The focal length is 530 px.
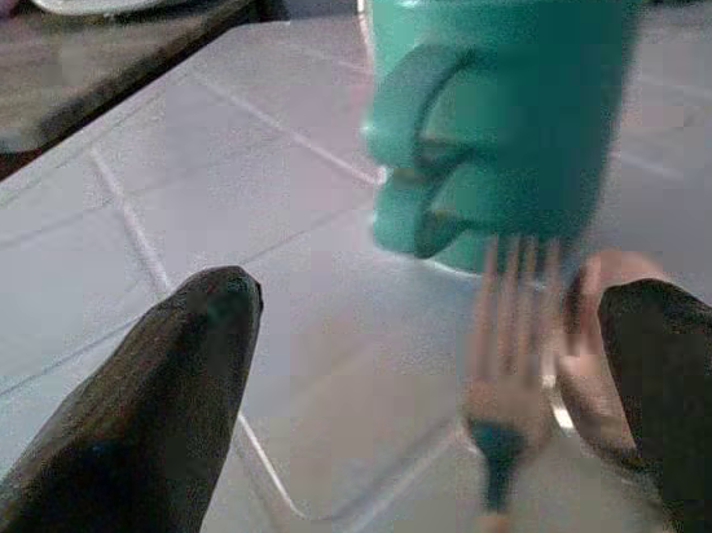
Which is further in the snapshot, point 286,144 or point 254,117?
point 254,117

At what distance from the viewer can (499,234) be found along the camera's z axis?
0.160 m

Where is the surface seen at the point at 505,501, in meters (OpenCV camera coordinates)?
(0.033, 0.052, 0.116)

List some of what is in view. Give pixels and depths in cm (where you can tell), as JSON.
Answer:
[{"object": "metal fork", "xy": [502, 387], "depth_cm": 13.9}, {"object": "white table", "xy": [219, 259]}, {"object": "spoon", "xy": [600, 349]}, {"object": "teal mug", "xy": [510, 109], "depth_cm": 13.4}]

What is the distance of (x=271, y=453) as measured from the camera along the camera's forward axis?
0.135 metres

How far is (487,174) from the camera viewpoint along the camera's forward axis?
5.78 inches

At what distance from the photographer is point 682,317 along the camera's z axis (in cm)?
7.7

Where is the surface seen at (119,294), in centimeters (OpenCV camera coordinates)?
(-8.8, 1.0, 20.0)

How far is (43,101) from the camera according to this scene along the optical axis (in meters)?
0.435

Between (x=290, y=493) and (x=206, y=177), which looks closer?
(x=290, y=493)

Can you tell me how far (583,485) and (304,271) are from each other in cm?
11.7

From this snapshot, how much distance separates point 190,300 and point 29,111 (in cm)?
42.6

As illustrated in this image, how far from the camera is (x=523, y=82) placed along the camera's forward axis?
129mm

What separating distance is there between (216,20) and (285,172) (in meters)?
0.526

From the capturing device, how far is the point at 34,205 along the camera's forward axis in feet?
0.904

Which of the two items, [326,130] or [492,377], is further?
[326,130]

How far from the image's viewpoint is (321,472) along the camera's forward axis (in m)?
0.129

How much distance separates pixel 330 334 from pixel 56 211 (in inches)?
7.07
